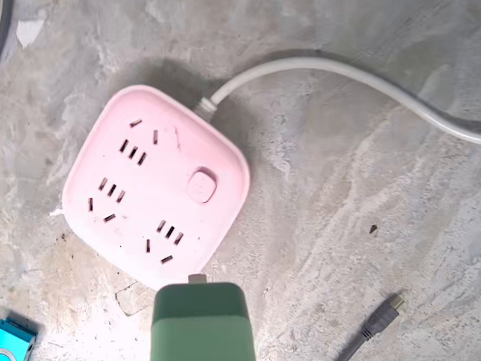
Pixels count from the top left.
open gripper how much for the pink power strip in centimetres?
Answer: Roughly 10.0 centimetres
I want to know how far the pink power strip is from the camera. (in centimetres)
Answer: Roughly 21.7 centimetres
